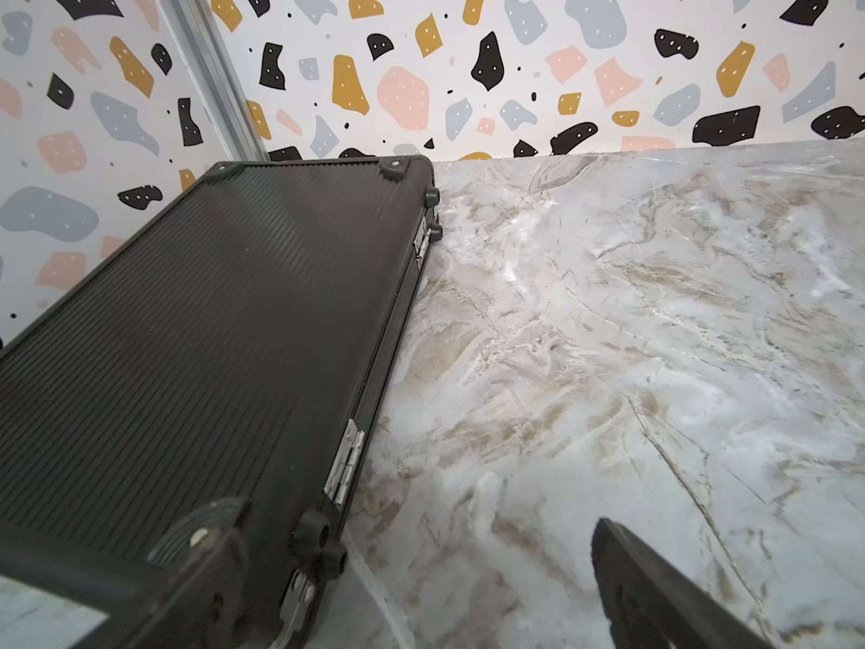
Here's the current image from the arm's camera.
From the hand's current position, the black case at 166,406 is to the left.
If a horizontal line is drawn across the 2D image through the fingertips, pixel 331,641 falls below it.
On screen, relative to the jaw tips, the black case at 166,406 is higher.
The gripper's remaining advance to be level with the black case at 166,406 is 69 millimetres.
